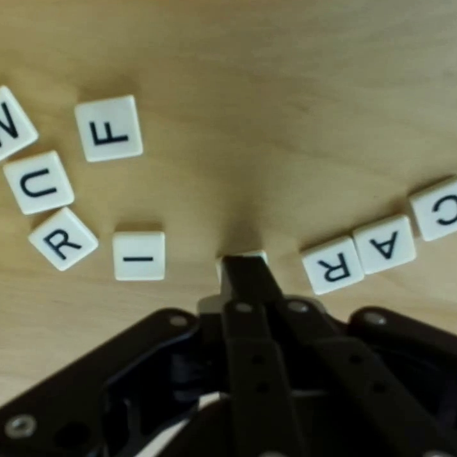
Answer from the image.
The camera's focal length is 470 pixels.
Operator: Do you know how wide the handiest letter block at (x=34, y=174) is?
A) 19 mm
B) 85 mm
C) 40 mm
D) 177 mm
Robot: A
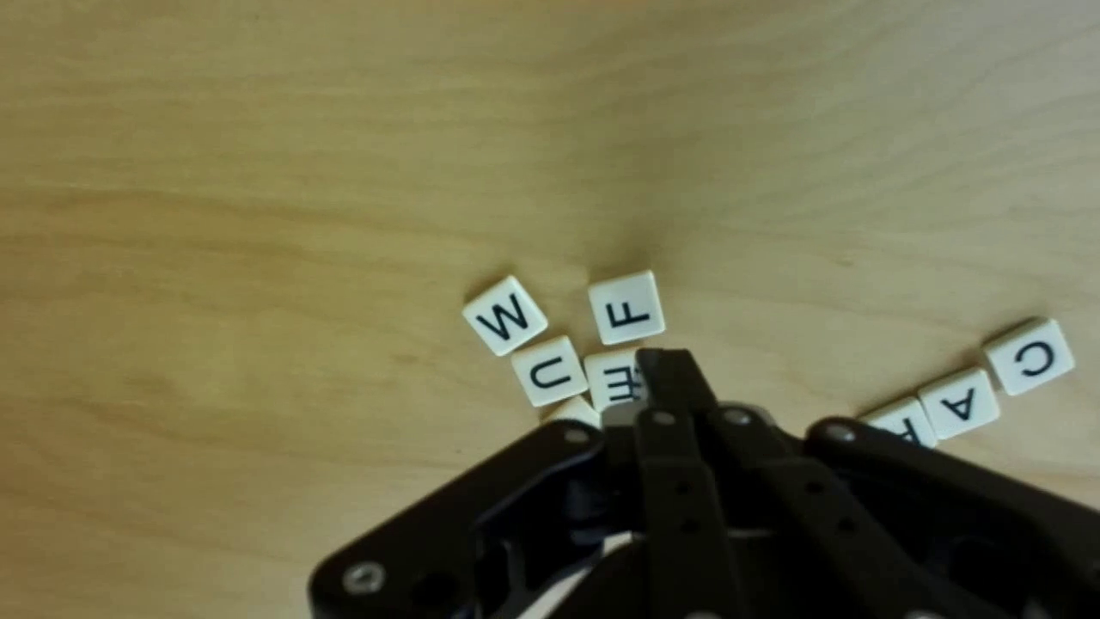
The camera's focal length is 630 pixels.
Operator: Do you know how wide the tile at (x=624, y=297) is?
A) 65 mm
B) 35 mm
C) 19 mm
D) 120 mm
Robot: C
